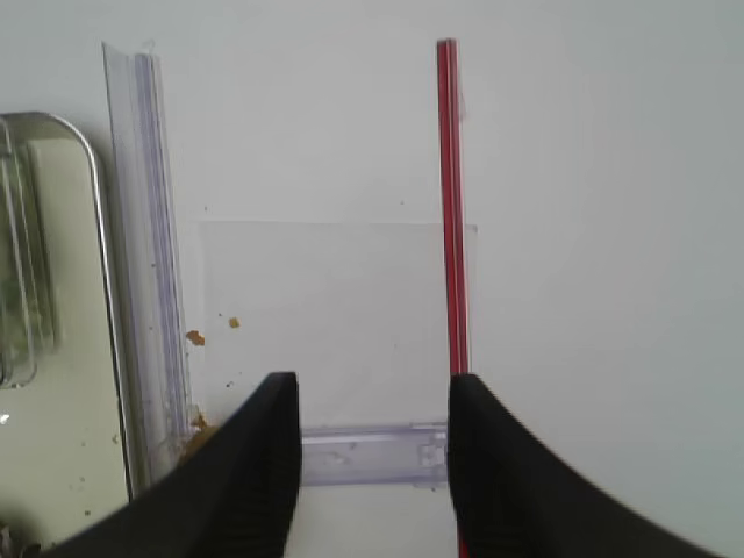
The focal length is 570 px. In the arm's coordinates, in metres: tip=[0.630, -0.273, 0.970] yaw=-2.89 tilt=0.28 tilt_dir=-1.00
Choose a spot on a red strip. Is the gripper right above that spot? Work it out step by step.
Red strip: pixel (448, 72)
Spot straight below the gripper: (403, 279)
Error right in the image: about 0.023 m
Error up in the image: about 0.113 m
Image right, in the arm's axes = (cos(yaw), sin(yaw)) = (cos(-2.89), sin(-2.89)) = (-0.969, -0.249)
Image up, in the arm's axes = (-sin(yaw), cos(yaw)) = (0.249, -0.969)
Move = error right * image right + error up * image up = 0.023 * (-0.969, -0.249) + 0.113 * (0.249, -0.969) = (0.006, -0.115) m
Goal = tip + move = (0.630, -0.273) + (0.006, -0.115) = (0.636, -0.388) m
Length of the move = sqrt(0.006^2 + (-0.115)^2) = 0.115 m
Lined up (within 0.02 m)? 0.115 >= 0.02, so no
